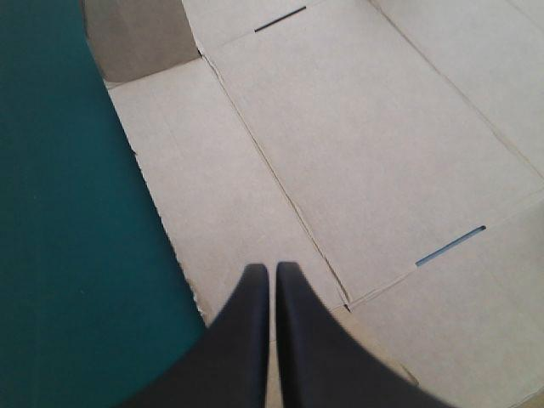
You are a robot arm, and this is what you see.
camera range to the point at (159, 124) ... 39.2 cm
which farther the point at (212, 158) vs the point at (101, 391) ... the point at (212, 158)
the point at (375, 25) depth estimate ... 40.9 cm
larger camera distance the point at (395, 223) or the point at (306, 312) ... the point at (395, 223)
